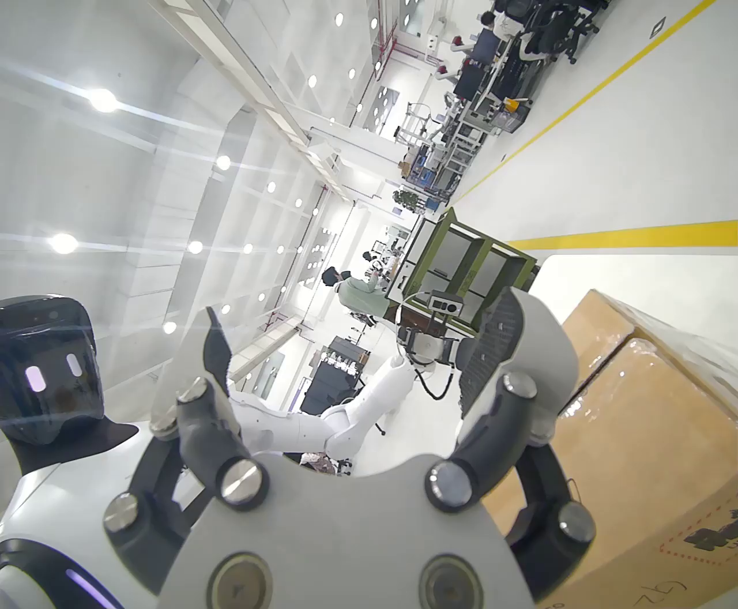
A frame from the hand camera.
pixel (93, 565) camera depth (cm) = 24.5
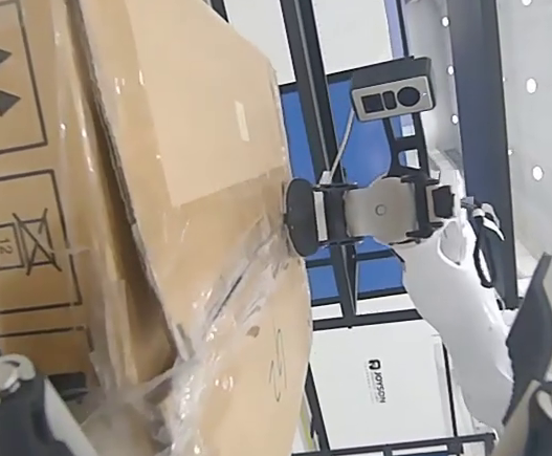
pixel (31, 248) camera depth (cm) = 12.5
